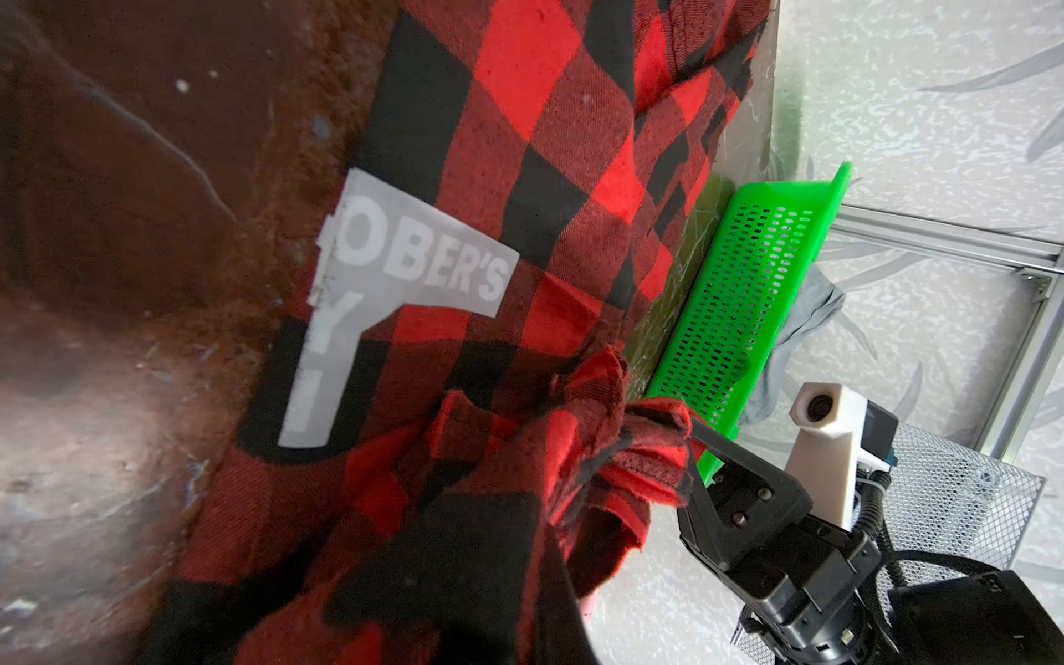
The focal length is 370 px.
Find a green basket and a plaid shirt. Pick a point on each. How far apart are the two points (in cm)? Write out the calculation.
Green basket: pixel (781, 215), depth ~ 38.8 cm
Plaid shirt: pixel (504, 538), depth ~ 7.9 cm
Difference across the image ~ 30.8 cm
Depth difference = 38.8 - 7.9 = 30.9 cm
Total distance = sqrt(difference across the image**2 + depth difference**2) = sqrt(30.8**2 + 30.9**2) = 43.6 cm
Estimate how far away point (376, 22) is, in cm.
9.8
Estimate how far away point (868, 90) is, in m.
0.413
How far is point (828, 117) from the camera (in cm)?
46.7
